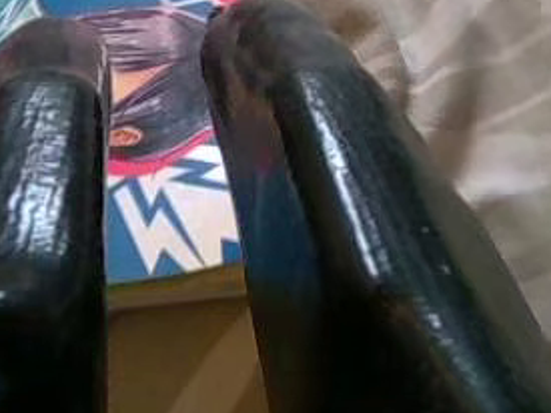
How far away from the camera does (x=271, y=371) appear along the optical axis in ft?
0.282

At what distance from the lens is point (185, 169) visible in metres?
0.171

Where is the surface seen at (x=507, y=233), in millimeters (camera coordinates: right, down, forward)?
(49, 5, 185)

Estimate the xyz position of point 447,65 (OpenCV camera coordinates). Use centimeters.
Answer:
(4.1, -3.5, 20.1)

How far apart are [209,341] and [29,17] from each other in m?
0.095

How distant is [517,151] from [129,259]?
9.2 cm

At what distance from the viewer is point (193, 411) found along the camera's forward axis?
172mm

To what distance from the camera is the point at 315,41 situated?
8.3 centimetres

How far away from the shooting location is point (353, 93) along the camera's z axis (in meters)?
0.074

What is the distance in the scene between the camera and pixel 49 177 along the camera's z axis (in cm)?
6.3

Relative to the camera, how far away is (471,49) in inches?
7.99

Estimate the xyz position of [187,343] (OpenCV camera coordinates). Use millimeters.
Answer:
(-19, 28, 171)

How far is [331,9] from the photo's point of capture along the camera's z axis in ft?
0.665

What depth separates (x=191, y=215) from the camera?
0.540ft
